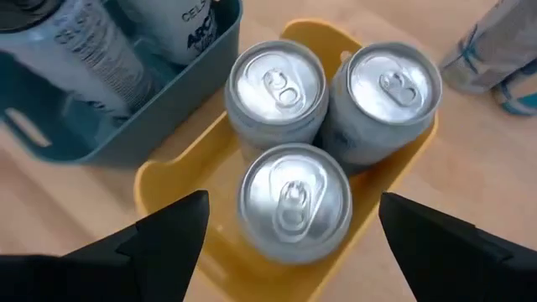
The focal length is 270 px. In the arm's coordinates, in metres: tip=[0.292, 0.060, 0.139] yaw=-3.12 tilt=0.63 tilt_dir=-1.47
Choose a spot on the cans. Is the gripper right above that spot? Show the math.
Cans: at (293, 201)
Spot straight below the gripper: (293, 204)
Offset right in the picture ~ 0.000 m
Offset up in the picture ~ 0.001 m
Picture right, in the arm's axes = (cos(yaw), sin(yaw)) = (cos(-3.12), sin(-3.12)) = (-1.000, -0.022)
Picture up, in the arm's axes = (-sin(yaw), cos(yaw)) = (0.022, -1.000)
Move = offset right * picture right + offset up * picture up = 0.000 * (-1.000, -0.022) + 0.001 * (0.022, -1.000) = (0.000, -0.001) m
New position = tip + move = (0.292, 0.060) + (0.000, -0.001) = (0.292, 0.059) m
Length of the move = sqrt(0.000**2 + (-0.001)**2) = 0.001 m
Lined up (within 0.02 m)? 0.001 < 0.02, so yes
